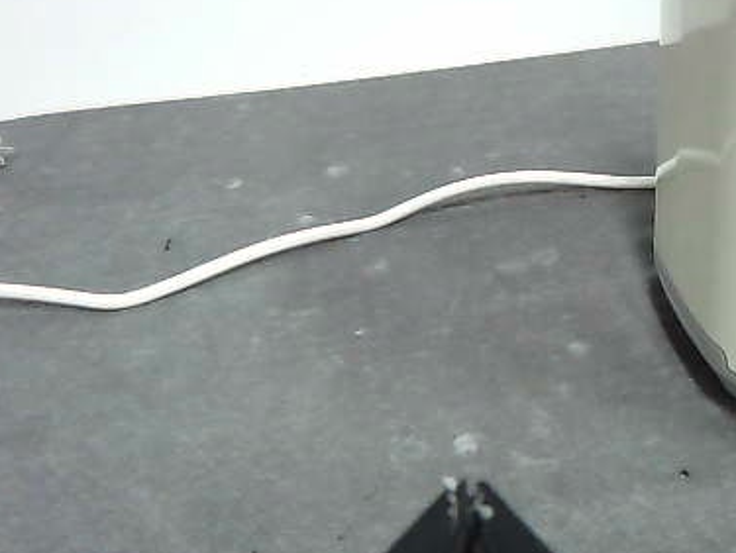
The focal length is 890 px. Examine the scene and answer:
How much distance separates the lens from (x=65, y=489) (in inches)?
13.41

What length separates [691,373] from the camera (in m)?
0.342

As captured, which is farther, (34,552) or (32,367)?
(32,367)

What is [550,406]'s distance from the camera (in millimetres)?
337

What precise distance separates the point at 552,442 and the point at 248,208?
0.288 meters

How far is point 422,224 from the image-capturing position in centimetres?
49.7

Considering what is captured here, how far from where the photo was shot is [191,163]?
2.062 feet

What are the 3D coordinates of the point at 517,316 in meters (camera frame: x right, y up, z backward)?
(0.067, -0.018, -0.397)

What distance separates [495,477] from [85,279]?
27.7 centimetres

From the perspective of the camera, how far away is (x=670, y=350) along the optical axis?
35.8 centimetres

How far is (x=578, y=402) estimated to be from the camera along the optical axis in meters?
0.337

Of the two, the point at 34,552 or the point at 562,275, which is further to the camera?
the point at 562,275

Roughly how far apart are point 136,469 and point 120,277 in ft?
0.553

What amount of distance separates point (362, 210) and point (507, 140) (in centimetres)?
13.0

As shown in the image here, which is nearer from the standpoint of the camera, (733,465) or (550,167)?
(733,465)

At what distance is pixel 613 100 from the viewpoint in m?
0.635

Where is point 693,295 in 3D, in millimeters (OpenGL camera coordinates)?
(123, -7, -326)

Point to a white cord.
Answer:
[230,261]
